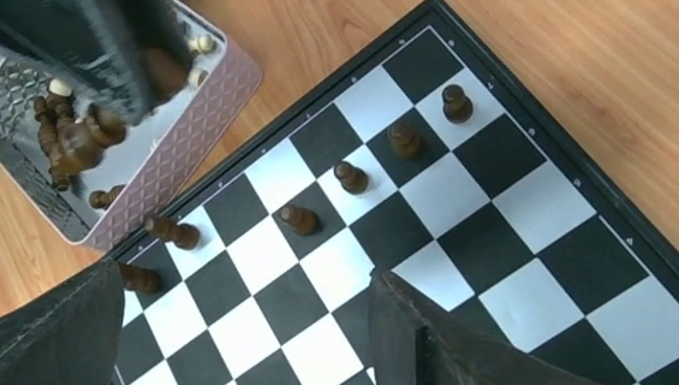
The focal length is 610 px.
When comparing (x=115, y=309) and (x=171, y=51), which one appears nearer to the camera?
(x=115, y=309)

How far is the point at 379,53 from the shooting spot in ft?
1.23

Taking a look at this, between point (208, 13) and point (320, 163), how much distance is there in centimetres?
16.6

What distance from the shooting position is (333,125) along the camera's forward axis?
37.3cm

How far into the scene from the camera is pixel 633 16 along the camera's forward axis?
0.36m

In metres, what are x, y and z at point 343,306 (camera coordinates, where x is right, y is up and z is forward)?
(0.001, -0.064, 0.343)

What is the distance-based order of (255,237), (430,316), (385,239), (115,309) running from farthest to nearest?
(255,237), (385,239), (115,309), (430,316)

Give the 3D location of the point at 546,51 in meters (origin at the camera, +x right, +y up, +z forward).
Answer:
(0.117, 0.081, 0.366)

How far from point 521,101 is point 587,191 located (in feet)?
0.19

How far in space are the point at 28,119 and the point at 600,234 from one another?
42.7 centimetres

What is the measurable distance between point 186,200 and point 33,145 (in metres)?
0.17

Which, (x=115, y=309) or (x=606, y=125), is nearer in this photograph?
(x=115, y=309)

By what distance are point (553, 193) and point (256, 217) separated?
6.61 inches

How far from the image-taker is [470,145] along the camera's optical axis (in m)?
0.34

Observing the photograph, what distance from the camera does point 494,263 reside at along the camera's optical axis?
0.33 meters

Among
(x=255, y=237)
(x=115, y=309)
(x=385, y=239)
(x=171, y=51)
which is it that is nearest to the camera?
(x=115, y=309)

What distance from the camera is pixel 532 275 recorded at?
0.32m

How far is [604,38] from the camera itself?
35.8cm

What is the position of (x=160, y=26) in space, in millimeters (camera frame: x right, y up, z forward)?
(-52, 48, 171)

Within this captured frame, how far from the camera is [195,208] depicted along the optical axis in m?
0.39

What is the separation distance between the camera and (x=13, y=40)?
0.16 meters

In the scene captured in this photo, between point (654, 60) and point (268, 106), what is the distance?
22.7cm

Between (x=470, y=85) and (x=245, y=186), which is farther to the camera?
(x=245, y=186)
